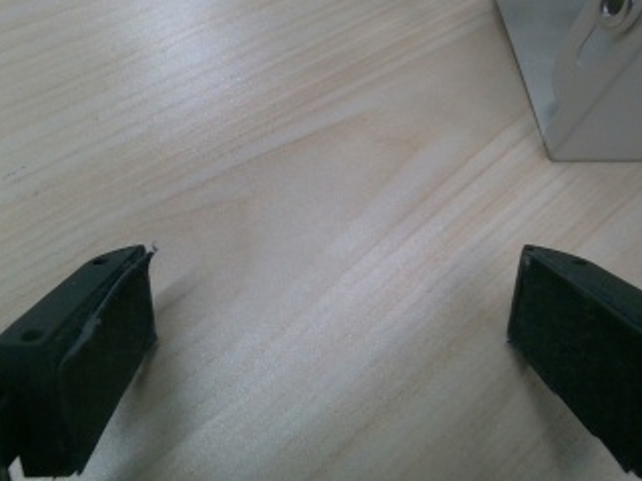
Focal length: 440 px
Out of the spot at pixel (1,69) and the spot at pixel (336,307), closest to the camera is the spot at pixel (336,307).
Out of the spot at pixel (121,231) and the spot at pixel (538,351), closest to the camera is the spot at pixel (538,351).
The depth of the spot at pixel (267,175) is 135 mm.
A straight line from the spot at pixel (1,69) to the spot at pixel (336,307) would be 146 mm long.
